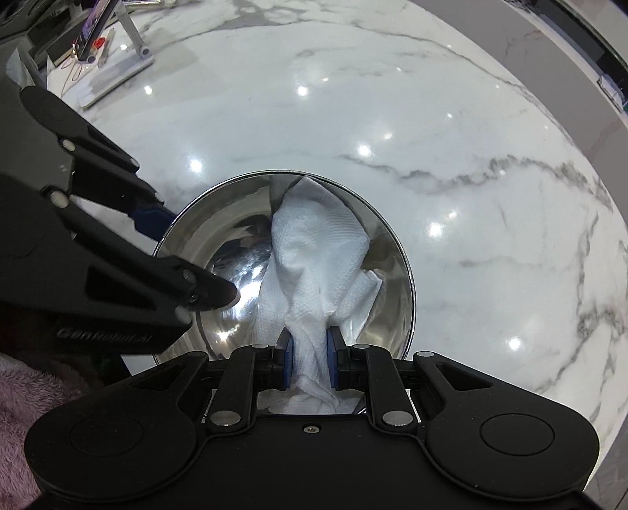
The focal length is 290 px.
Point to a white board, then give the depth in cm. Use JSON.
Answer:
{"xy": [114, 58], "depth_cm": 29.2}

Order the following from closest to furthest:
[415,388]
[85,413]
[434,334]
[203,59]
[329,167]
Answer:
[85,413], [415,388], [434,334], [329,167], [203,59]

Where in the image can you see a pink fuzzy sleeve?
(31,399)

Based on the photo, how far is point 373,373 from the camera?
8.0 cm

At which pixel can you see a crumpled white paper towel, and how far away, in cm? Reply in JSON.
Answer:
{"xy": [314, 251], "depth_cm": 14.6}

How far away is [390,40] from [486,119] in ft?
0.590

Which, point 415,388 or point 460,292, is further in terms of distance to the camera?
point 460,292

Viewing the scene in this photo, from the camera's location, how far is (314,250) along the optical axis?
0.478 feet

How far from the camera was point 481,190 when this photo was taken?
26.6 centimetres

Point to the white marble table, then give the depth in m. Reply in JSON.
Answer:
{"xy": [470, 176], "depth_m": 0.270}

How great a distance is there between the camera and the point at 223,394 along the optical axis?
0.211 ft

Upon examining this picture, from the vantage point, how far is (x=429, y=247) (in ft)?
0.807

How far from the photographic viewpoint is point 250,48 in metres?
0.302

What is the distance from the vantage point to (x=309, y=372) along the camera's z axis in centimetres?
12.3

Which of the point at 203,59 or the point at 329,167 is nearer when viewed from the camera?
the point at 329,167

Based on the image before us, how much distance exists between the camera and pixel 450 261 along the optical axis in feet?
0.801

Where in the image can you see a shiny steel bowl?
(196,235)

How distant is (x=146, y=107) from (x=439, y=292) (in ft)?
1.220

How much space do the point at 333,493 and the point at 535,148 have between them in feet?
1.454

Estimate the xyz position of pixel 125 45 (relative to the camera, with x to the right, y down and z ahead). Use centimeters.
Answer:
(-30.8, -35.9, 30.2)

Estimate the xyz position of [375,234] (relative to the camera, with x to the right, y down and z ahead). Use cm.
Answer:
(3.2, -1.6, 14.6)

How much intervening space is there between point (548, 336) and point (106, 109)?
592 millimetres
